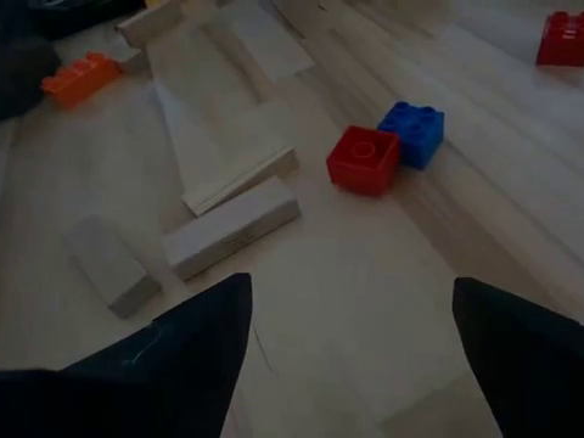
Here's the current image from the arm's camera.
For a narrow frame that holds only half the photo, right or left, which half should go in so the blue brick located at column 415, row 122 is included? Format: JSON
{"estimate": "right"}
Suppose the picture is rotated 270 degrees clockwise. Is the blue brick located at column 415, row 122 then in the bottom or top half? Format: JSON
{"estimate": "top"}
